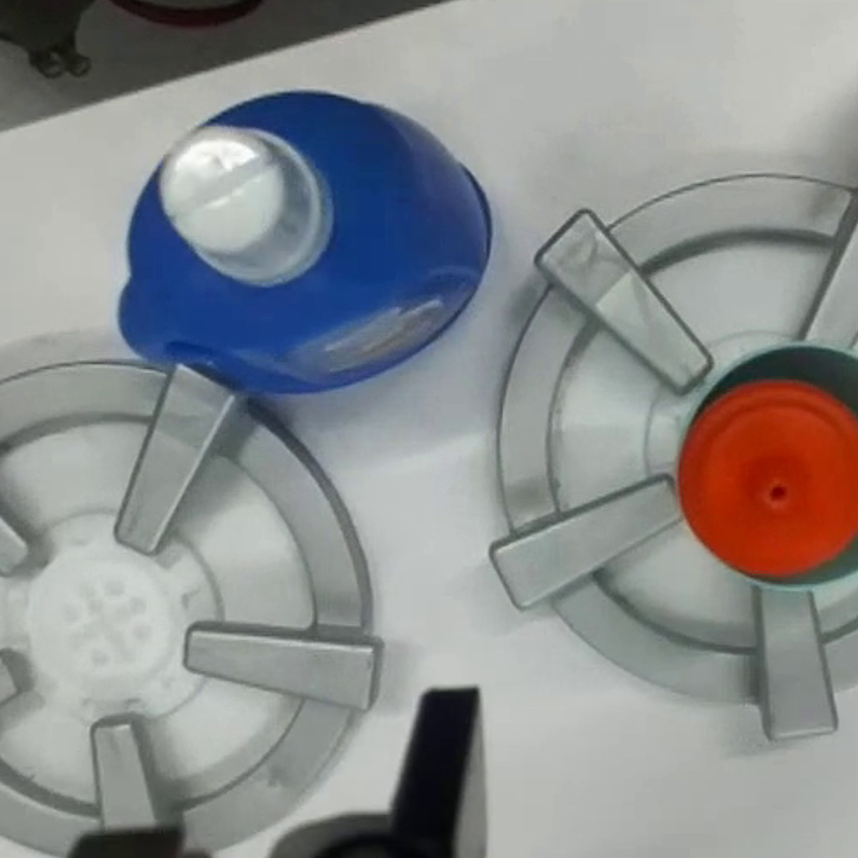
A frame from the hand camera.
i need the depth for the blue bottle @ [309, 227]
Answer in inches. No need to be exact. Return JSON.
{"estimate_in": 8}
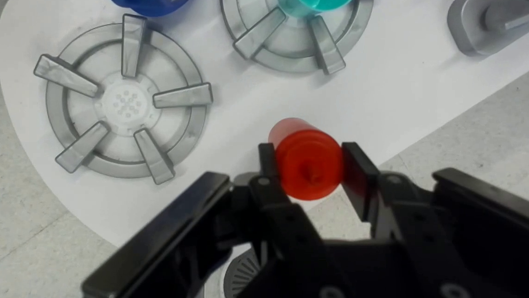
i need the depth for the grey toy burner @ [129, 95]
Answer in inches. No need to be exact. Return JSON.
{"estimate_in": 11}
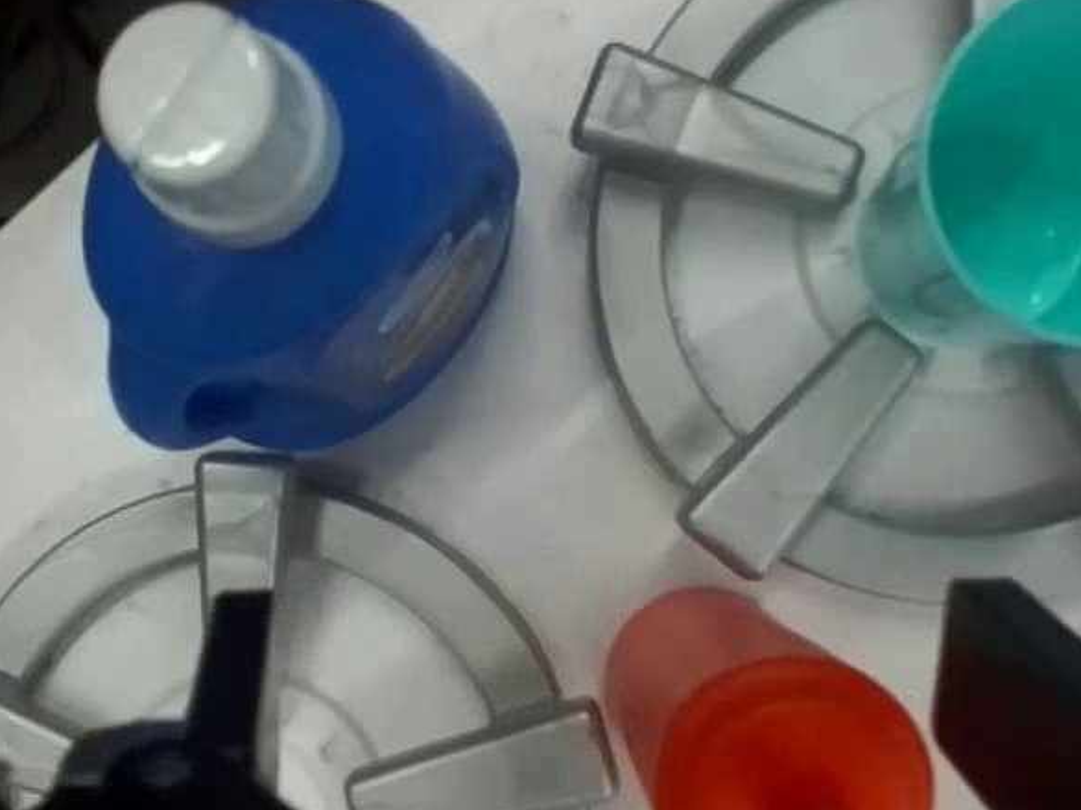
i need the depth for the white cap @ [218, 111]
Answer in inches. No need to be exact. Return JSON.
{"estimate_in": 6}
